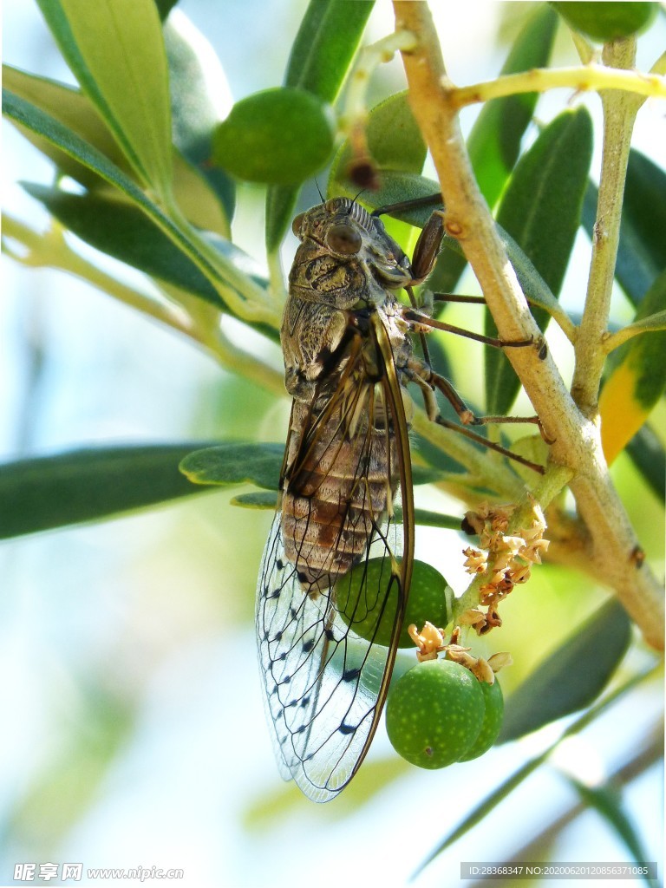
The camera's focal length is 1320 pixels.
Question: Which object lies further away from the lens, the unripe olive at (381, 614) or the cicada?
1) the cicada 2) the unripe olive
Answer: 1

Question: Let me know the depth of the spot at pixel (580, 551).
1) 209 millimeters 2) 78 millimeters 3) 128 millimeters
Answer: 3

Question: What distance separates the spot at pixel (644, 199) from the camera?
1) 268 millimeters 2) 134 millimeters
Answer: 2

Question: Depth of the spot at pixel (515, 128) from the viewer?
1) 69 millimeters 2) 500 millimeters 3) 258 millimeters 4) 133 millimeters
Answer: 4

